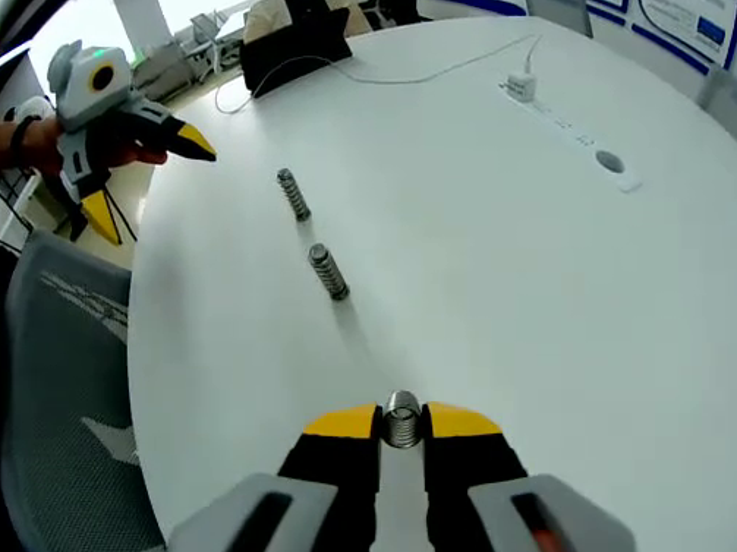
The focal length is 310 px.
Taking depth into account, the spot at (343, 360) and the spot at (151, 281) are 256 millimetres apart.
From the viewpoint of this photo, the spot at (343, 360) is 217 millimetres away.
Along the camera's viewing axis, the spot at (558, 404) is 169 millimetres out.
